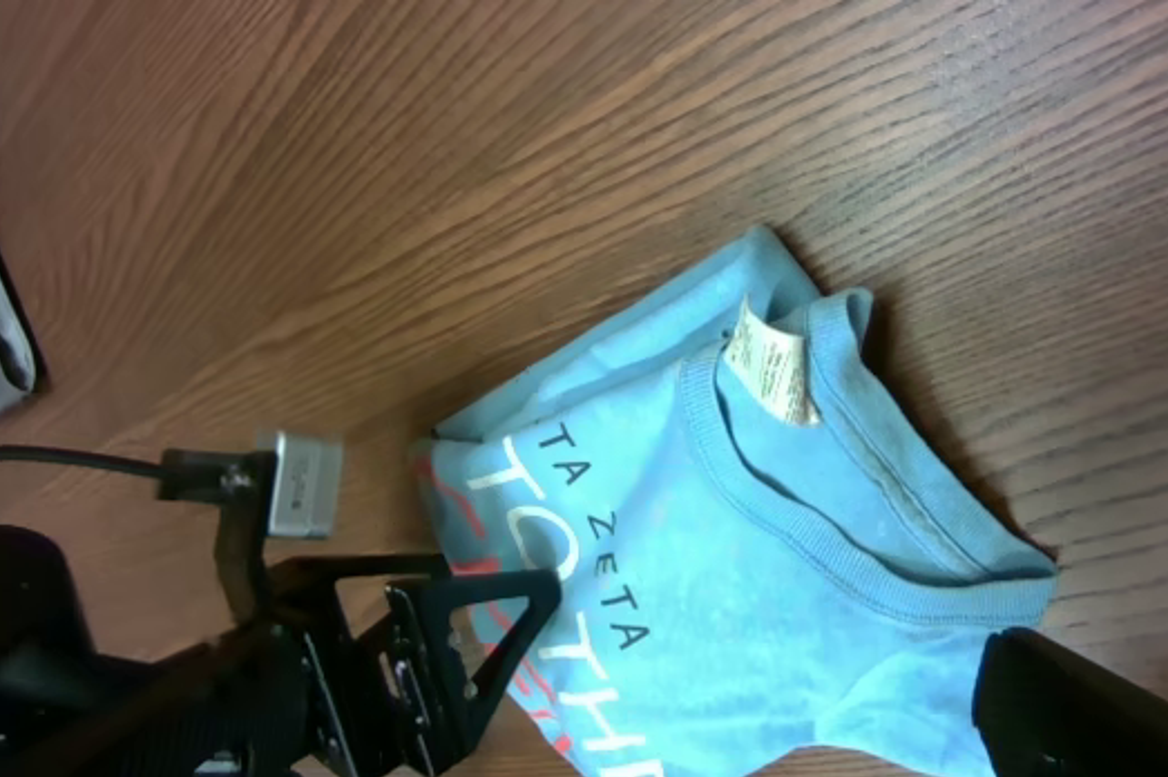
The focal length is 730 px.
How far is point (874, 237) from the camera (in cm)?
24.9
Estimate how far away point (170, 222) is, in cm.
43.4
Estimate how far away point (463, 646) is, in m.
0.35
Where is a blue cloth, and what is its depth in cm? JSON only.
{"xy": [796, 579], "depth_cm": 26.4}
